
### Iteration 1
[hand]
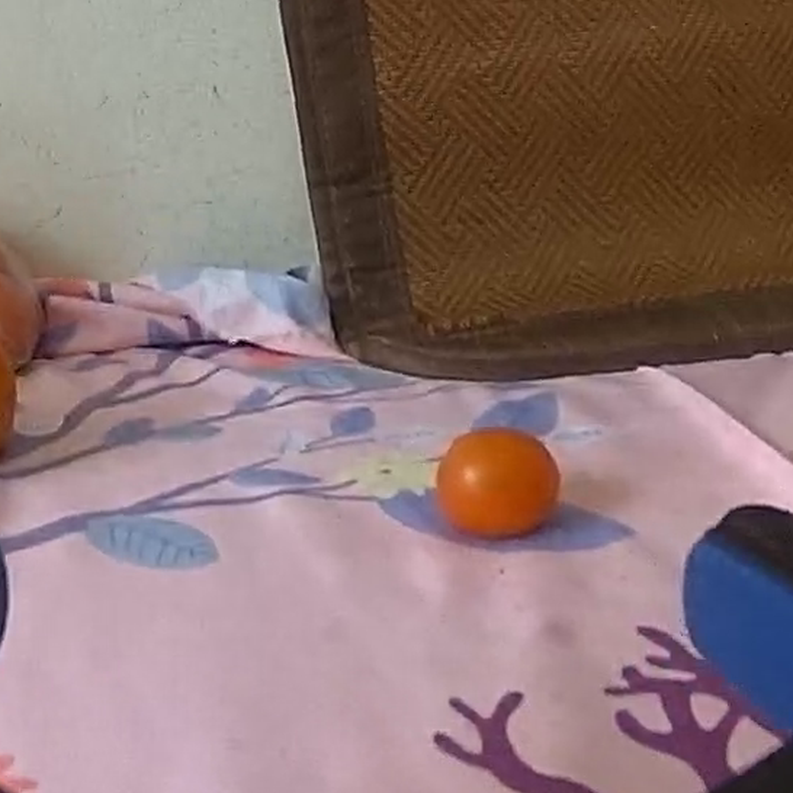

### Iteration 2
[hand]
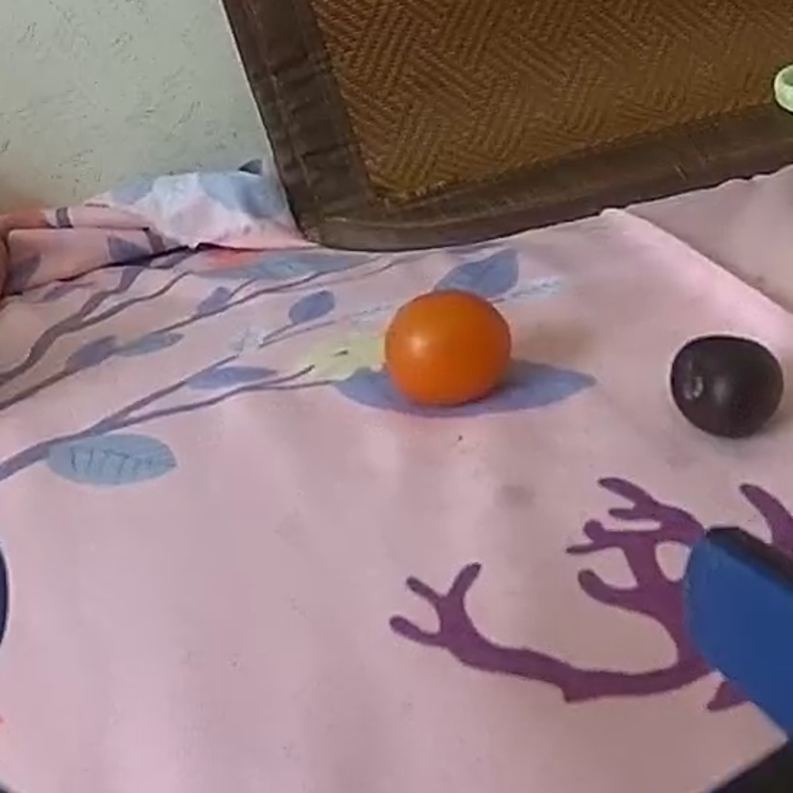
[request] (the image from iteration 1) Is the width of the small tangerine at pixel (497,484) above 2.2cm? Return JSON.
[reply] {"estimate": true}
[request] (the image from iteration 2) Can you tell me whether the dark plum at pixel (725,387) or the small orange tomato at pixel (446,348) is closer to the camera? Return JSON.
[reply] {"estimate": "dark plum"}
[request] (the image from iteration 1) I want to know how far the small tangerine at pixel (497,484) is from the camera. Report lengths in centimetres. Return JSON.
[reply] {"estimate_cm": 27.9}
